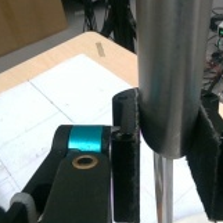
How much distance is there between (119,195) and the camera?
84 mm

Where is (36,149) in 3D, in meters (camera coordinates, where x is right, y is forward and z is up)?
(-0.118, 0.489, -0.059)

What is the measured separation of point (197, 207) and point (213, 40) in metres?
1.625

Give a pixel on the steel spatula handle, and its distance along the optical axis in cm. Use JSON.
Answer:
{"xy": [173, 40], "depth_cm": 7.3}

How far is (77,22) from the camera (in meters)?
2.183

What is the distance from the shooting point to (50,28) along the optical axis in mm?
2080

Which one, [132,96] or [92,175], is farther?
[132,96]

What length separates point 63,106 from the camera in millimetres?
554

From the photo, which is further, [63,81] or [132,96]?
[63,81]

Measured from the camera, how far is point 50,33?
2.099 meters

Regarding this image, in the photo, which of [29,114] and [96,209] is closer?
[96,209]

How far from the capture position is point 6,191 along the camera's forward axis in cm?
43.9

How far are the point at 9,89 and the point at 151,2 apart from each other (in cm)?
60.9

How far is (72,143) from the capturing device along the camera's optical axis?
0.082m

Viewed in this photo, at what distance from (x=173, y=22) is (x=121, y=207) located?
5.2 centimetres

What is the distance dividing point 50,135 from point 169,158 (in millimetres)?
429

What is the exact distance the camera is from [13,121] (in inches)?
21.49

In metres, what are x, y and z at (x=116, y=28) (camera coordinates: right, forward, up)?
(0.031, 1.559, 0.434)
